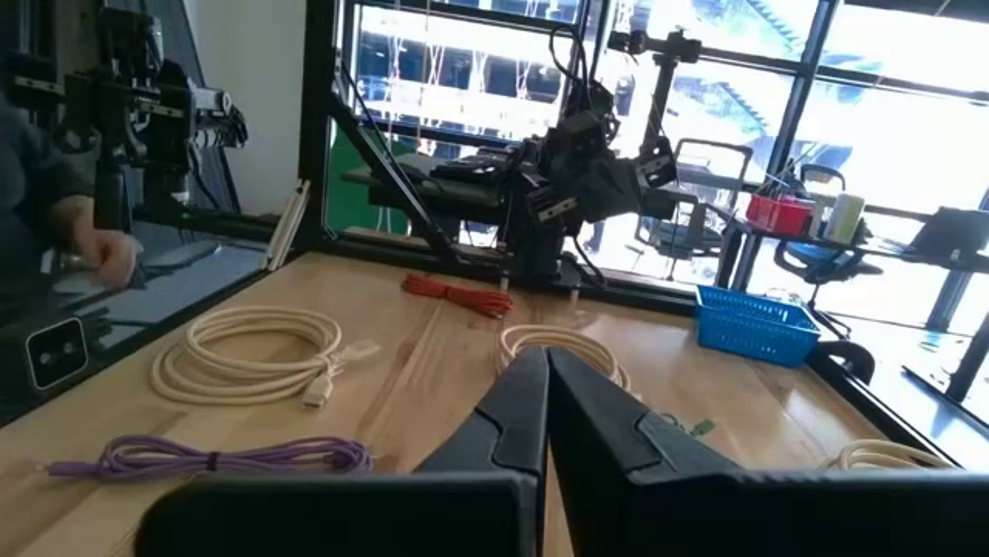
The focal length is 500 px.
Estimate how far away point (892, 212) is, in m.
3.611
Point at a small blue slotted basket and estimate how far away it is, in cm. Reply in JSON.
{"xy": [757, 327], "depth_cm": 65.2}
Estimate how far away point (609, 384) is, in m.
0.085
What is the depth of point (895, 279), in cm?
341.3
